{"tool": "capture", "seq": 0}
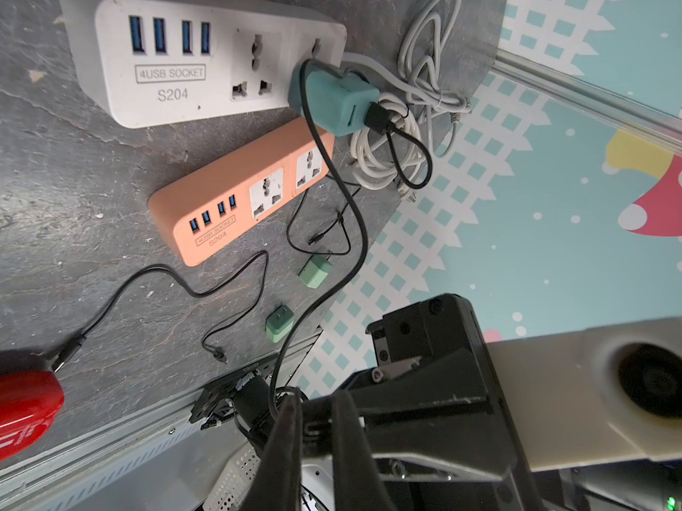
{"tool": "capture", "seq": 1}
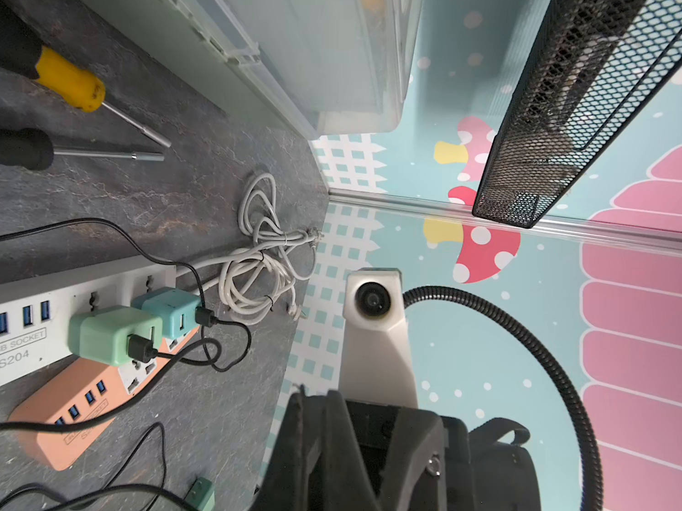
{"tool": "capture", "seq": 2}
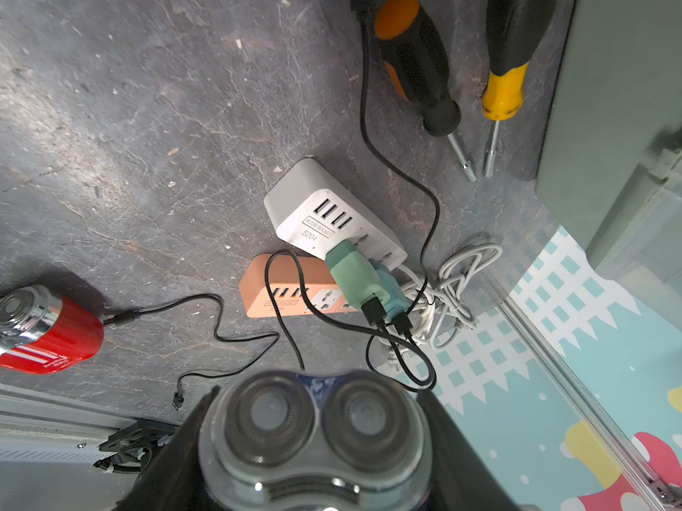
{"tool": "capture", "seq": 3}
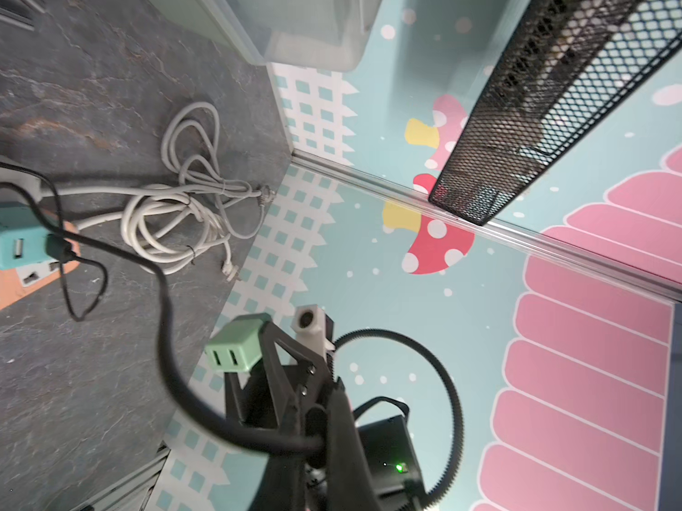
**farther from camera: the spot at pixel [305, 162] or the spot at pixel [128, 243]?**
the spot at pixel [305, 162]

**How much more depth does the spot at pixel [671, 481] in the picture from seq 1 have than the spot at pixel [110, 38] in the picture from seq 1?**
41.5 cm

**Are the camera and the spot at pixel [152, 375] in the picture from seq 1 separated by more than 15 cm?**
yep

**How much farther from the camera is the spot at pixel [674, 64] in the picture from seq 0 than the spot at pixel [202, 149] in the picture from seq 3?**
9.3 cm

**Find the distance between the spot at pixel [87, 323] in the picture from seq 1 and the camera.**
19.4 cm

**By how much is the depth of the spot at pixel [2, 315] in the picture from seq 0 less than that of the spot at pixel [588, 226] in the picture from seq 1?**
61.4 cm

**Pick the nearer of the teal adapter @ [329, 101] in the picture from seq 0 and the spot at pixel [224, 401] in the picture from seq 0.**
the teal adapter @ [329, 101] in the picture from seq 0

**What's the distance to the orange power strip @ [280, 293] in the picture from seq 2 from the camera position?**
26.5 cm

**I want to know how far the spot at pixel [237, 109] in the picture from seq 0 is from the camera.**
17.1 cm

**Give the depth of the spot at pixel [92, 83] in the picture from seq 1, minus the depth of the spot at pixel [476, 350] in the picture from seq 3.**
-53.6 cm

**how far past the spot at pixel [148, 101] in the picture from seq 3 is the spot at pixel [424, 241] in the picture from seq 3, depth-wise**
48.7 cm

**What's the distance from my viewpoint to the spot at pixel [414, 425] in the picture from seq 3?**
68.4 cm

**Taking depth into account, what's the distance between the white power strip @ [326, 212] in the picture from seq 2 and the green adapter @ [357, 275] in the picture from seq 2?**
5.0 cm

